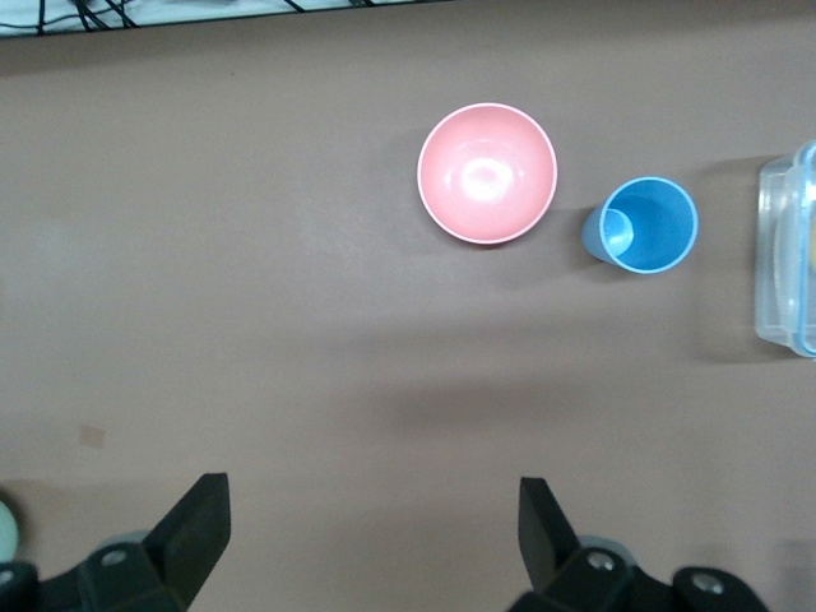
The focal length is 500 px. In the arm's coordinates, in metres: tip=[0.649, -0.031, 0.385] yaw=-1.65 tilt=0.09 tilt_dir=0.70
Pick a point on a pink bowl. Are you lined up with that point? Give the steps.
Pink bowl: at (488, 168)
Spot straight below the gripper: (421, 344)
Gap right in the picture ≈ 0.074 m
Gap up in the picture ≈ 0.186 m
Picture right, in the arm's axes = (cos(yaw), sin(yaw)) = (cos(-1.65), sin(-1.65)) = (-0.079, -0.997)
Picture up, in the arm's axes = (-sin(yaw), cos(yaw)) = (0.997, -0.079)
Move = gap right × picture right + gap up × picture up = 0.074 × (-0.079, -0.997) + 0.186 × (0.997, -0.079) = (0.180, -0.088) m
New position = tip + move = (0.649, -0.031) + (0.180, -0.088) = (0.829, -0.119) m
Distance to move = √(0.180² + (-0.088)²) = 0.200 m
Lined up (within 0.02 m)? 0.200 ≥ 0.02, so no
